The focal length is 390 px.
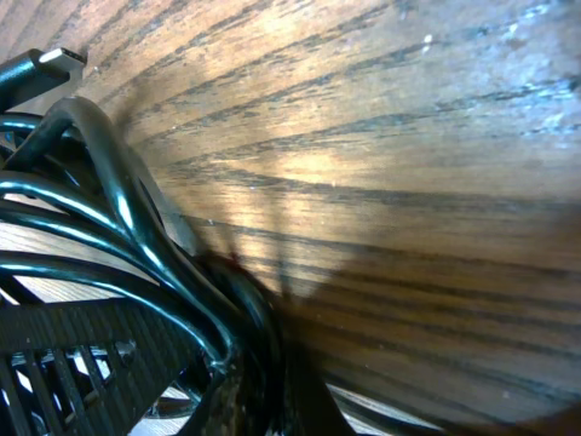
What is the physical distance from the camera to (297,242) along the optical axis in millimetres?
80

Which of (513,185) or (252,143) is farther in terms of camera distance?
(252,143)

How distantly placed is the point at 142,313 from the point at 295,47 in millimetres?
67

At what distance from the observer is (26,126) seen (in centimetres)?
9.8

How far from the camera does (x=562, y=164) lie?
4.7 centimetres

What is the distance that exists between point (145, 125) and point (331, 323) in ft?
0.21

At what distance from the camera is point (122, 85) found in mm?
93

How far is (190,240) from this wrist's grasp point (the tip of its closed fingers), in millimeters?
38

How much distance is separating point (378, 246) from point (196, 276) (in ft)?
0.13

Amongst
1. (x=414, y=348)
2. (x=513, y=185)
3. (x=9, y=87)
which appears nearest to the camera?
(x=513, y=185)

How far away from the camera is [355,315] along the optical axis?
0.258 ft

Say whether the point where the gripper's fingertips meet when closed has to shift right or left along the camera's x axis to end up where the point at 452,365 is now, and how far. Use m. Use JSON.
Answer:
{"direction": "right", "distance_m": 0.031}

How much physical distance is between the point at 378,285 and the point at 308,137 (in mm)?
29

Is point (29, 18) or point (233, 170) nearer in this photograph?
point (233, 170)

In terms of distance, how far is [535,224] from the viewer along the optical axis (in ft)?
0.17

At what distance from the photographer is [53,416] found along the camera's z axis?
73mm

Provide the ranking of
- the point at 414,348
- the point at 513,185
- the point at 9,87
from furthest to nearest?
the point at 9,87 > the point at 414,348 > the point at 513,185

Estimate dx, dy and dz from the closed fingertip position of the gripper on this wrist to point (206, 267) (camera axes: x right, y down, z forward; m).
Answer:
(-0.019, -0.022, 0.004)

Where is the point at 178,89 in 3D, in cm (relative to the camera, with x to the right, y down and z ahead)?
(-2.3, -2.7, 8.1)

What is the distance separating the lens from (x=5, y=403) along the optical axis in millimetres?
70

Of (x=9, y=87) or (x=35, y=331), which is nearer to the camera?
(x=35, y=331)

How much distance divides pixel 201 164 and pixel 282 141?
0.082 feet

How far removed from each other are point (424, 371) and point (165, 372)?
55mm

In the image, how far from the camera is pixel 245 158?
0.08 metres

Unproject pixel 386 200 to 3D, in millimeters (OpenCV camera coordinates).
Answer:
(15, -3, 63)

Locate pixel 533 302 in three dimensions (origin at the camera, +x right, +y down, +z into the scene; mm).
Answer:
(34, 12, 56)
